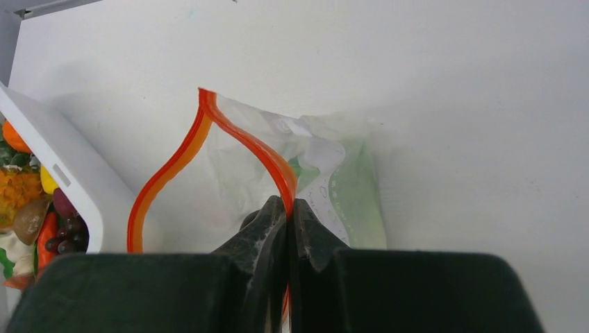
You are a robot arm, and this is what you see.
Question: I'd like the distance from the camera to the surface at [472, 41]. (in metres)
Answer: roughly 0.378 m

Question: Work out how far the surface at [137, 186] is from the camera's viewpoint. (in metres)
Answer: roughly 0.482 m

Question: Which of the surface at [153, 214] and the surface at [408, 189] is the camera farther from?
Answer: the surface at [153, 214]

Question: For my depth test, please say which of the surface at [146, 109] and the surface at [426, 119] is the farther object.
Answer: the surface at [146, 109]

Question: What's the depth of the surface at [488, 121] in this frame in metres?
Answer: roughly 0.357 m

